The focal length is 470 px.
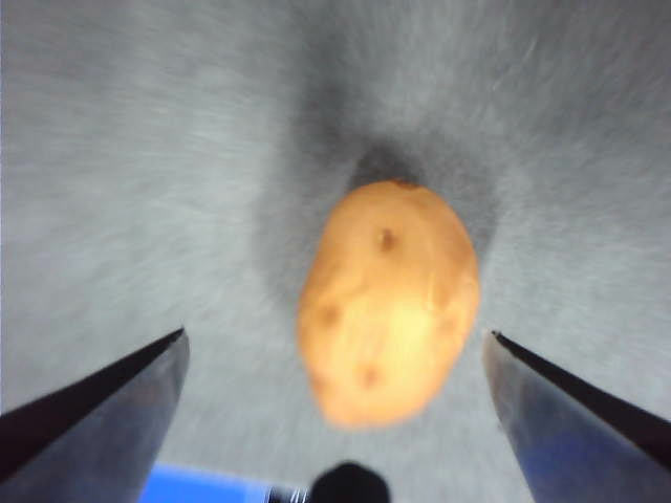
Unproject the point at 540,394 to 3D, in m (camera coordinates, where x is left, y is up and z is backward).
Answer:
(-0.044, -0.032, -0.106)

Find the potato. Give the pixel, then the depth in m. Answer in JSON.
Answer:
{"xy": [389, 300], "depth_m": 0.157}

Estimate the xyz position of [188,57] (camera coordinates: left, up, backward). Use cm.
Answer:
(6.2, 7.7, -18.9)

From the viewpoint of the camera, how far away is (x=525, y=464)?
0.113 m

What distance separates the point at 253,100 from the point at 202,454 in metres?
0.174

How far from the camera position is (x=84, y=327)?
221mm

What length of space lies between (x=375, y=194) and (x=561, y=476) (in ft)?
0.339

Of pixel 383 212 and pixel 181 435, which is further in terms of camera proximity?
pixel 181 435

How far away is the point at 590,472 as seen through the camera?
9.0 cm

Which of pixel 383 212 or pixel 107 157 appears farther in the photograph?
pixel 107 157

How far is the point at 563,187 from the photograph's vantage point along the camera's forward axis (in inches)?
7.96

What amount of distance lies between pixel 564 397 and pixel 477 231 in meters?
0.118

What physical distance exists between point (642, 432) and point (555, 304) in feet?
0.463

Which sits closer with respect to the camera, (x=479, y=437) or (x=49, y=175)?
(x=49, y=175)

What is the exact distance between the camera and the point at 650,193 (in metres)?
0.203

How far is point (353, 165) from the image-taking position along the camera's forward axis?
0.658ft

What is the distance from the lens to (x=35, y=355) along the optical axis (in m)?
0.225

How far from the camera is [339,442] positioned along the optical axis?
23.8 centimetres
